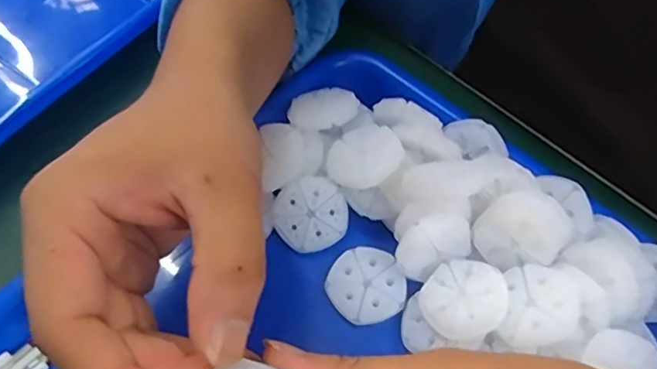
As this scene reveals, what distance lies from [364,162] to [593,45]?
150 millimetres

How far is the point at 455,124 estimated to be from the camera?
30.7 cm

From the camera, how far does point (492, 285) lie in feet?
0.84

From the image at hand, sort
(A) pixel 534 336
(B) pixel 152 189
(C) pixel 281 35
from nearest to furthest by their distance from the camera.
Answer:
(B) pixel 152 189
(A) pixel 534 336
(C) pixel 281 35

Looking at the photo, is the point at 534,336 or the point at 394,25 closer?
the point at 534,336

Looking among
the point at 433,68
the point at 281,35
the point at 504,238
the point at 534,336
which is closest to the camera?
the point at 534,336

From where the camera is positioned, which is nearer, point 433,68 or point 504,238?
point 504,238

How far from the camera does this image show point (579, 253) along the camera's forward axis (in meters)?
0.26

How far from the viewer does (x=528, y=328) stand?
0.803 feet

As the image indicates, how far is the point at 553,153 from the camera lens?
0.35 metres

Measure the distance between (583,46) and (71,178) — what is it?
279 millimetres

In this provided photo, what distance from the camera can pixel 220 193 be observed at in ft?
0.60

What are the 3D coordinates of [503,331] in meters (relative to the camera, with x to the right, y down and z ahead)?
(0.075, 0.063, 0.247)

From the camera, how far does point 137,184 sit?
0.612 ft

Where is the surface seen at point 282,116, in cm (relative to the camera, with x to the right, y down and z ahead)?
(-2.5, -3.8, 31.6)

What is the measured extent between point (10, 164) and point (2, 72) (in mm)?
73

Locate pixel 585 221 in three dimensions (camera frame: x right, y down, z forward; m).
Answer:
(0.119, 0.017, 0.271)

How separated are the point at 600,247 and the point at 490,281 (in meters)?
0.05

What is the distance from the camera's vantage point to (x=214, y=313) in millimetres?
168

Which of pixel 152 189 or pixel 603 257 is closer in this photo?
pixel 152 189

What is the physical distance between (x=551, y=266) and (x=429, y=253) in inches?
2.15

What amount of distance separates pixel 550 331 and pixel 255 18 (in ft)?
0.63

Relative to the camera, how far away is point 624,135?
1.101ft
